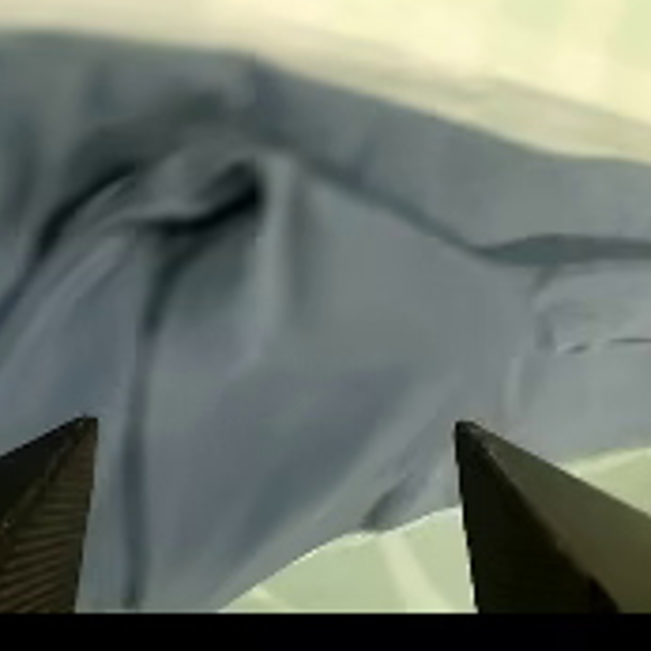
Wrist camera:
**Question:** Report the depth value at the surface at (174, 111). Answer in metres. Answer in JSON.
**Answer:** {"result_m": 0.238}

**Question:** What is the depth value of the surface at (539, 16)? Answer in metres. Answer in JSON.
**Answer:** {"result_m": 0.328}

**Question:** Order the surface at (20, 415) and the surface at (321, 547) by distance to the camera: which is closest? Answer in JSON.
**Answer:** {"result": "surface at (20, 415)"}

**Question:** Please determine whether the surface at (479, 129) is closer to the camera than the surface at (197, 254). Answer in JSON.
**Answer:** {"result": false}

